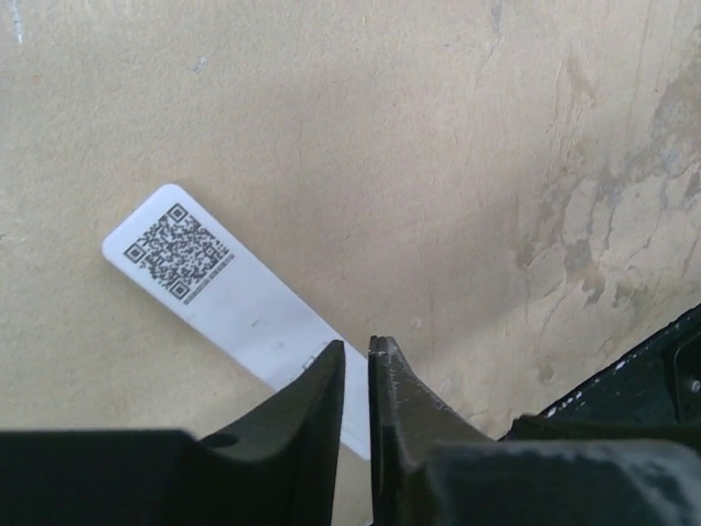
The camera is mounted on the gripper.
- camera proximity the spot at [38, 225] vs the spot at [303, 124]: the spot at [38, 225]
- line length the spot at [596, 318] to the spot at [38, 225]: 30.6 cm
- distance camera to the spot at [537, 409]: 29.0 cm
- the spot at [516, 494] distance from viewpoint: 3.0 cm
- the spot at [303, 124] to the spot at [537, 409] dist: 22.4 cm
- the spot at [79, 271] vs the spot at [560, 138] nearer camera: the spot at [79, 271]
